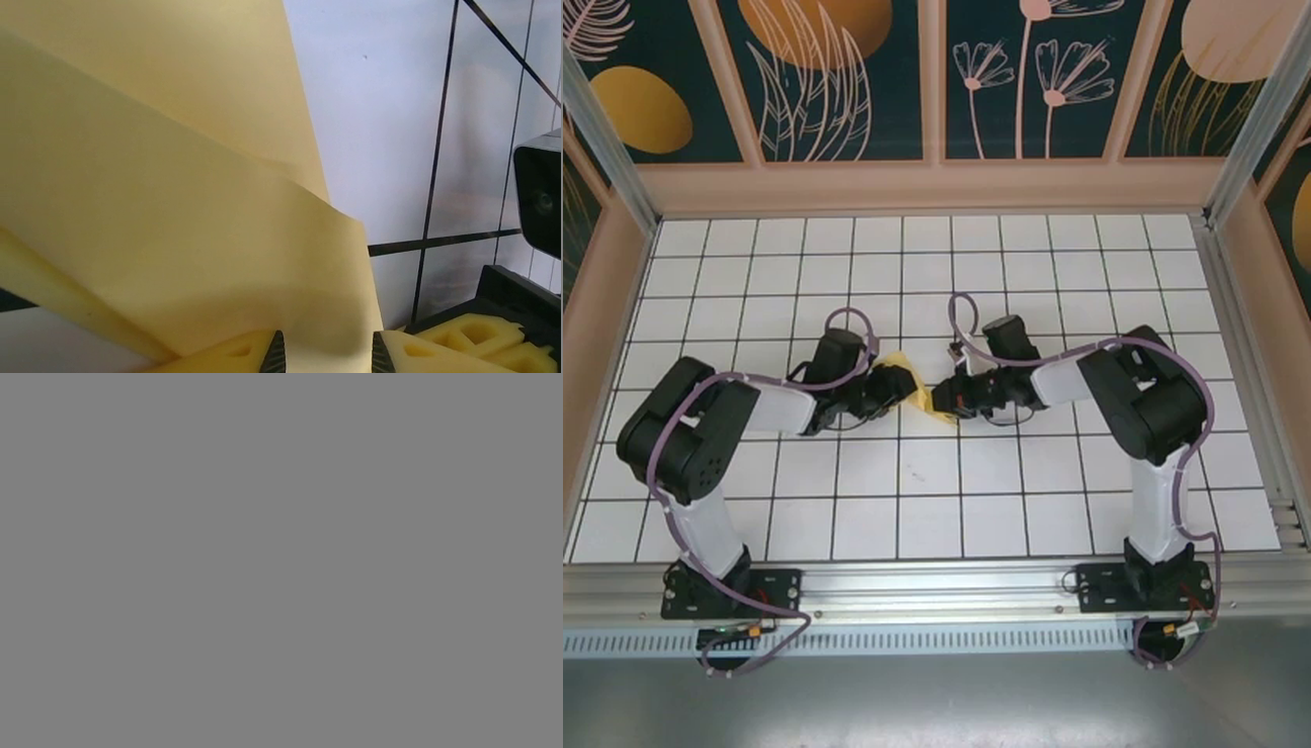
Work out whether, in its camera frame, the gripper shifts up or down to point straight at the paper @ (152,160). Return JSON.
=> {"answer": "up"}
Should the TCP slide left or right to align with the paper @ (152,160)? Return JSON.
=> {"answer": "left"}
